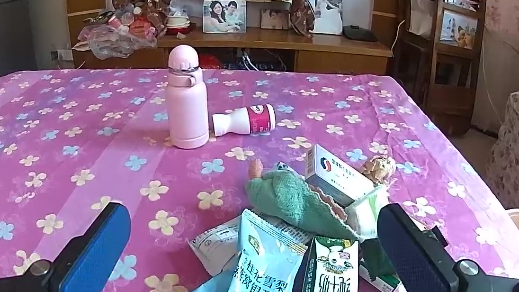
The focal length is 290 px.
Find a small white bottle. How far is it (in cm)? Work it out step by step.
Position in the image: (246, 120)
Opposite edges: (211, 123), (275, 118)
Span in the image = sqrt((275 - 211)^2 + (123 - 118)^2) = 64 px
True span ≈ 11.4 cm
Distance from the camera = focal length * true span / span in the image = 290 * 11.4 / 64 = 51.7 cm
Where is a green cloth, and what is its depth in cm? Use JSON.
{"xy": [295, 200], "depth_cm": 29.4}
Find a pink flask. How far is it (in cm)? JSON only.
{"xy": [186, 100], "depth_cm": 44.8}
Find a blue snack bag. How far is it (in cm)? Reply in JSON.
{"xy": [248, 290], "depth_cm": 21.5}
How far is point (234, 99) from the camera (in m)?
0.681
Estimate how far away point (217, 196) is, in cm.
38.5
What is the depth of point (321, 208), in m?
0.292
